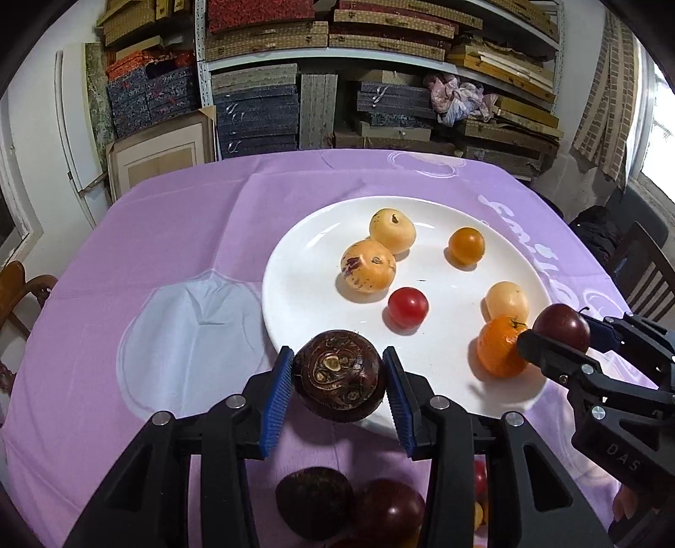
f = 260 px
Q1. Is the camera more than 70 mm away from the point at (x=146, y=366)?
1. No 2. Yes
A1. 2.

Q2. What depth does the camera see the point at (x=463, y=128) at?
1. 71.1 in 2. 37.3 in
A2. 2.

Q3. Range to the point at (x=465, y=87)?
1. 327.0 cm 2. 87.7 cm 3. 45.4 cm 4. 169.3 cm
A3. 2.

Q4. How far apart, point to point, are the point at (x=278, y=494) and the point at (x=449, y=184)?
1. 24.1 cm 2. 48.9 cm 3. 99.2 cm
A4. 2.

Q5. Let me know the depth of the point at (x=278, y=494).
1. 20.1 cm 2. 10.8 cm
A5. 2.

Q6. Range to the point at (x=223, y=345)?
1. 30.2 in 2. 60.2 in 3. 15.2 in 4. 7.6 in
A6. 4.

